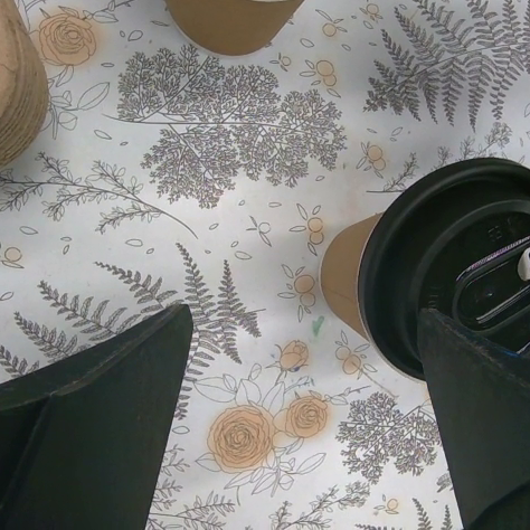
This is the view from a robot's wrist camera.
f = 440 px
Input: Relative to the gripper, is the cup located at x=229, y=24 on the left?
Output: Yes
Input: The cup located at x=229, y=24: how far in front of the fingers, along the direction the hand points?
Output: 12.8 cm more.
